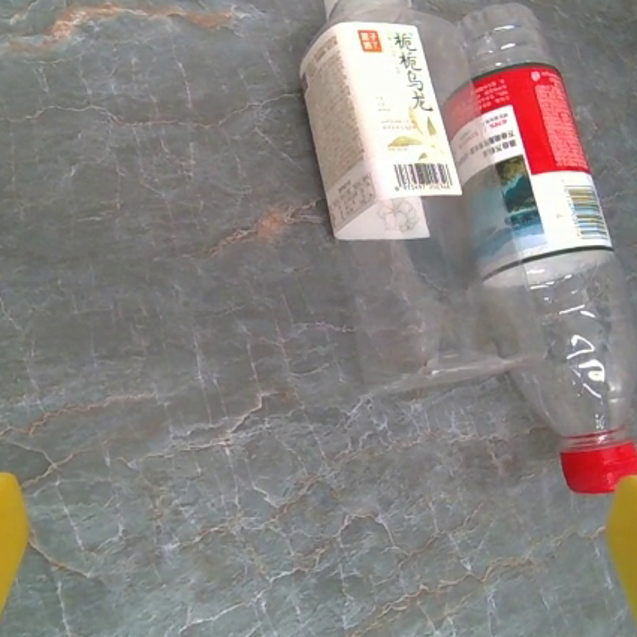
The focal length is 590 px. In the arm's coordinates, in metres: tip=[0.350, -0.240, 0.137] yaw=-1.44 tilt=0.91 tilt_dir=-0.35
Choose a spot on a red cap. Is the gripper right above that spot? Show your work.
Red cap: at (592, 470)
Spot straight below the gripper: (131, 494)
Error right in the image ≈ 0.183 m
Error up in the image ≈ 0.007 m
Image right, in the arm's axes = (cos(yaw), sin(yaw)) = (cos(-1.44), sin(-1.44)) = (0.130, -0.991)
Image up, in the arm's axes = (-sin(yaw), cos(yaw)) = (0.991, 0.130)
Move = error right × image right + error up × image up = 0.183 × (0.130, -0.991) + 0.007 × (0.991, 0.130) = (0.031, -0.180) m
Target = tip + move = (0.350, -0.240) + (0.031, -0.180) = (0.381, -0.420) m
Distance to move = √(0.031² + (-0.180)²) = 0.183 m
Lined up (within 0.02 m)? 0.183 ≥ 0.02, so no
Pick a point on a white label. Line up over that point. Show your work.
White label: at (383, 150)
Spot straight below the gripper: (131, 494)
Error right in the image ≈ 0.074 m
Error up in the image ≈ 0.126 m
Image right, in the arm's axes = (cos(yaw), sin(yaw)) = (cos(-1.44), sin(-1.44)) = (0.130, -0.991)
Image up, in the arm's axes = (-sin(yaw), cos(yaw)) = (0.991, 0.130)
Move = error right × image right + error up × image up = 0.074 × (0.130, -0.991) + 0.126 × (0.991, 0.130) = (0.134, -0.057) m
Target = tip + move = (0.350, -0.240) + (0.134, -0.057) = (0.484, -0.297) m
Distance to move = √(0.134² + (-0.057)²) = 0.146 m
Lined up before moving (within 0.02 m)? 0.146 ≥ 0.02, so no
